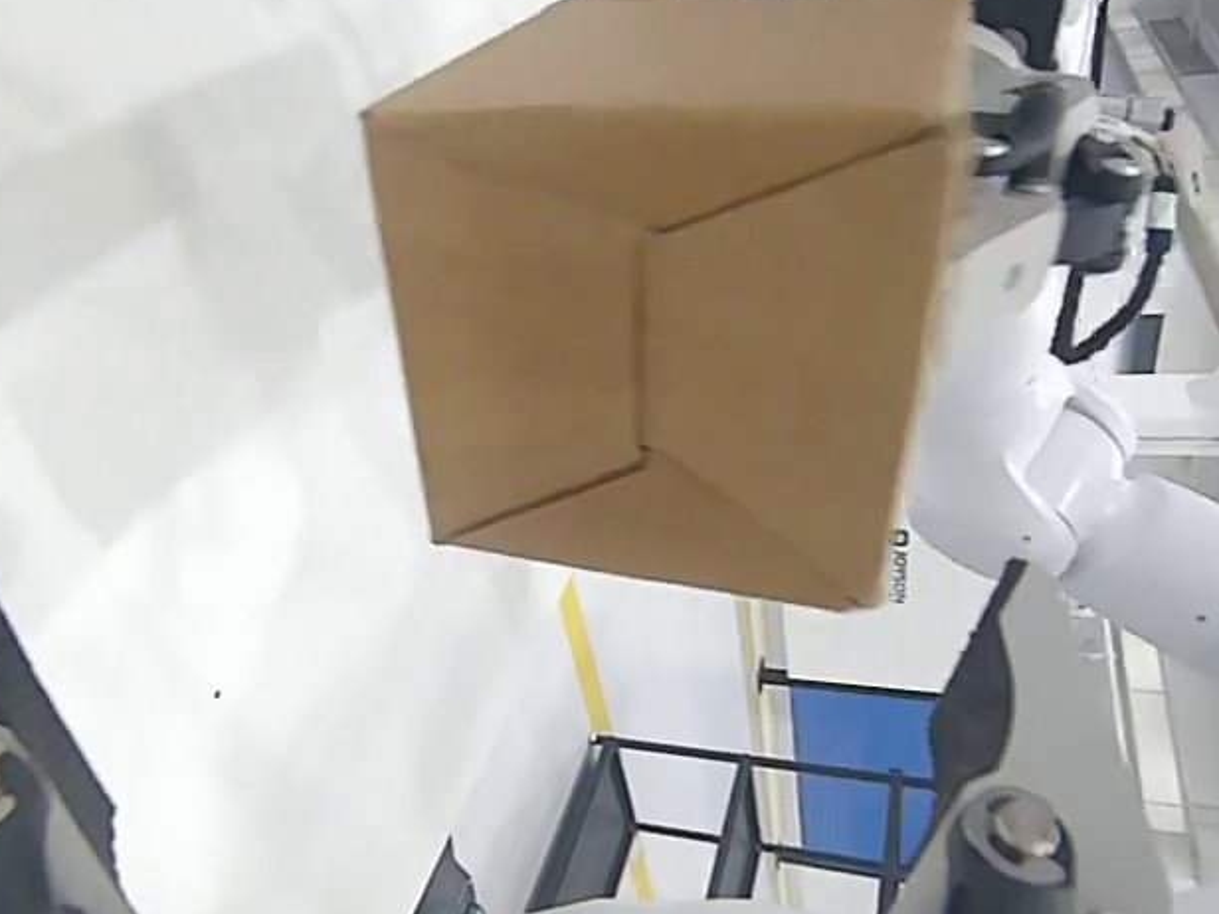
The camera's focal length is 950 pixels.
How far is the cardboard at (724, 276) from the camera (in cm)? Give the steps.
Actual size ≈ 8.0 cm
Opposite edges: (380, 234), (934, 302)
Size in the image = √((934 - 380)² + (302 - 234)²) = 558 px
Distance = focal length × actual size / size in the image = 950 × 8.0 / 558 = 13.6 cm
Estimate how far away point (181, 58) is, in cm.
26.2
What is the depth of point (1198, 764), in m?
4.439
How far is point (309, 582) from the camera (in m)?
0.339
